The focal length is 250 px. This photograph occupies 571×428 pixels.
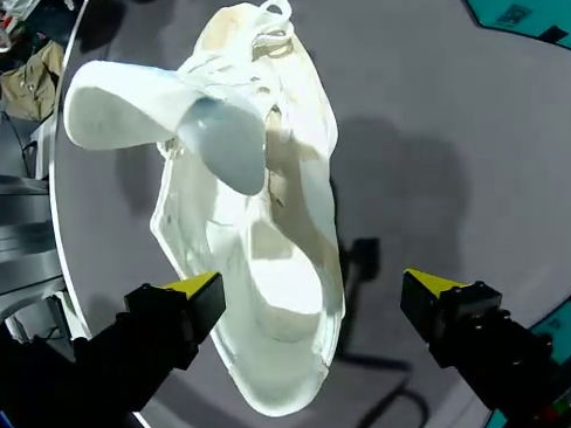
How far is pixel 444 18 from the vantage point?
166 millimetres

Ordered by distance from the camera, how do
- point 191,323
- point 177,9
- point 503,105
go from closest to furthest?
1. point 191,323
2. point 503,105
3. point 177,9

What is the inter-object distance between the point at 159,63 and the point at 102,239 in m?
0.217

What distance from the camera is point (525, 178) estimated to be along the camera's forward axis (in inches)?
6.66

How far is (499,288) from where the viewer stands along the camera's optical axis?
184 mm

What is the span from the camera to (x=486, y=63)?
16.4 cm

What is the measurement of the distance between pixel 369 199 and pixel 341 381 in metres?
0.196

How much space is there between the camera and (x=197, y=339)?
0.086 metres

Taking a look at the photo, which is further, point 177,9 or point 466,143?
point 177,9

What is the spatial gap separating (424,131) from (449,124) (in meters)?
0.030

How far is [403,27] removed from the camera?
0.176 metres

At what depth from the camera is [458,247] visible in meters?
0.189

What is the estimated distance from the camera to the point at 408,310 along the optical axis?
9.9 cm

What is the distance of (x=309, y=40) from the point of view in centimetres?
19.2

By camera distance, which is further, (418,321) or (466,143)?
(466,143)

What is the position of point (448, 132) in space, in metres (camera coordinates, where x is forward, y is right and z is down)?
(0.181, 0.148, -0.072)

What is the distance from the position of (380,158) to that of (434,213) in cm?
7.0

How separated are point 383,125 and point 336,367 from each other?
23.9cm

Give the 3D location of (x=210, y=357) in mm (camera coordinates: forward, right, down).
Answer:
(236, -87, 161)

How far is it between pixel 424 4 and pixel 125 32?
15.29 inches

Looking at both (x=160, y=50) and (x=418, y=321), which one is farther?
(x=160, y=50)

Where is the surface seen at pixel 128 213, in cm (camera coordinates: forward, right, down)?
(23.4, -17.4, 0.4)

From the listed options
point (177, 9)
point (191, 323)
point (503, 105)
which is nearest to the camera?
point (191, 323)
